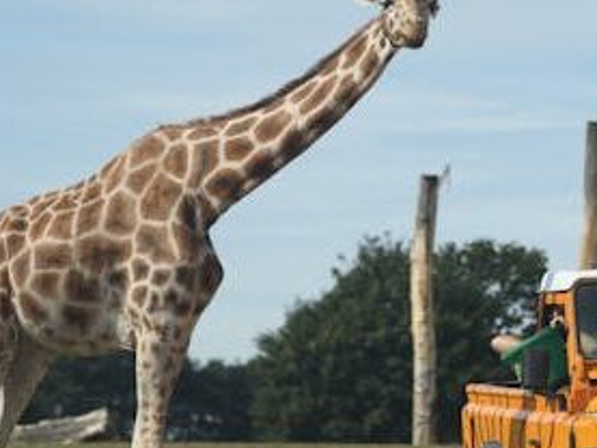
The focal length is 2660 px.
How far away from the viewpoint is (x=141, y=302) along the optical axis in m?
20.5

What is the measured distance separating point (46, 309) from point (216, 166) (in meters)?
1.78

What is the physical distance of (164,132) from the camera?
21.4 meters

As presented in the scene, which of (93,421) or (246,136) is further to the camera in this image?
(93,421)

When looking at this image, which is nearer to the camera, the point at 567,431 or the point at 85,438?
the point at 567,431

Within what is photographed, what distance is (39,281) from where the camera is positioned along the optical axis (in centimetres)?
2112

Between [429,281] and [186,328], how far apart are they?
110 feet

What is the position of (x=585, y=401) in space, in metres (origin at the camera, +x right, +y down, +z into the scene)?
(2.10, 1.30, 19.39)

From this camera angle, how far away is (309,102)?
838 inches

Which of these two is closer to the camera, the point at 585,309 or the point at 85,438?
the point at 585,309

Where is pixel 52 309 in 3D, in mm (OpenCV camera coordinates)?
(-1943, 675, 21146)

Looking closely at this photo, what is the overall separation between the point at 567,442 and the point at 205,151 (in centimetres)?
394

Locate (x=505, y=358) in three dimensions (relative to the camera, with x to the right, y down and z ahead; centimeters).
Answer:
(159, 104, 2042)

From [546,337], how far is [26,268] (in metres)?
4.26

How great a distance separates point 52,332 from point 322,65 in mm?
3040

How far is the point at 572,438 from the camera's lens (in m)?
18.9

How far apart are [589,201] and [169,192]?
2696 cm

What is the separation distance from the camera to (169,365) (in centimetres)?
2036

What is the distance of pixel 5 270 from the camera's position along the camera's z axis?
840 inches

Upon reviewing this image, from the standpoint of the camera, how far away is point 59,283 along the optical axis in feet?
69.1

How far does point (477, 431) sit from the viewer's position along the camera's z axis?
22.0m
